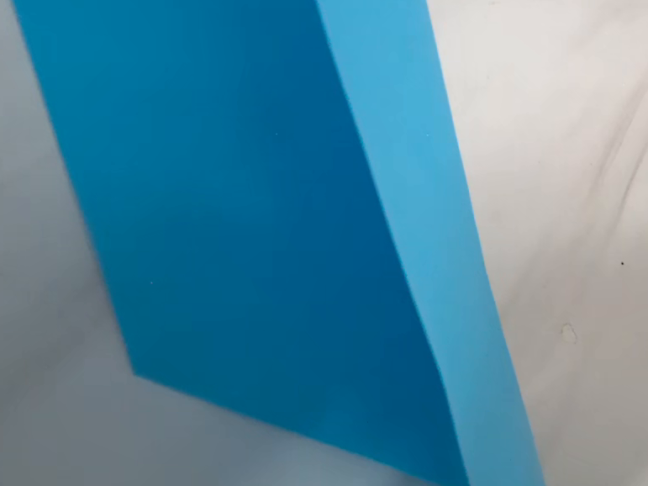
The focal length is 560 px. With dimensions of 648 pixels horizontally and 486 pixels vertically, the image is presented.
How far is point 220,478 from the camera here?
0.13 metres

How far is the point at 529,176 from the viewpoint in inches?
7.58

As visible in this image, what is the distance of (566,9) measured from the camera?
0.21m

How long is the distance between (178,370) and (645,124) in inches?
9.18

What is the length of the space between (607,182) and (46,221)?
198 millimetres

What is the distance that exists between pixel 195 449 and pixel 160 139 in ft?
0.19

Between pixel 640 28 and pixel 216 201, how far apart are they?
0.23 meters

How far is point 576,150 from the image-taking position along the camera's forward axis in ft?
0.69

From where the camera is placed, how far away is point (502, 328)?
18.1 centimetres

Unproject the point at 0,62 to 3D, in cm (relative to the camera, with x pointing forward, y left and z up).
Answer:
(11.5, 5.0, 2.8)

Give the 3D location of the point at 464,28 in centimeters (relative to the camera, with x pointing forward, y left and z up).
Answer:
(17.8, -4.5, 6.5)

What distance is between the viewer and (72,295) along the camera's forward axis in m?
0.12

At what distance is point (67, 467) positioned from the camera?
11.8 centimetres

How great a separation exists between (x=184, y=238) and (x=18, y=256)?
0.03m

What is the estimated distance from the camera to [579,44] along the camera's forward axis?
21.7 centimetres

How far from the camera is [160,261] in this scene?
0.12m

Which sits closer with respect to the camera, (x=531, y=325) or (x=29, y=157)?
(x=29, y=157)

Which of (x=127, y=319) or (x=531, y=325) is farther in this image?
(x=531, y=325)

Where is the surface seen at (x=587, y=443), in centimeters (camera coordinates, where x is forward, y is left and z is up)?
(20.5, -10.3, -7.5)

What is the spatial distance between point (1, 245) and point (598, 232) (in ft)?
0.64
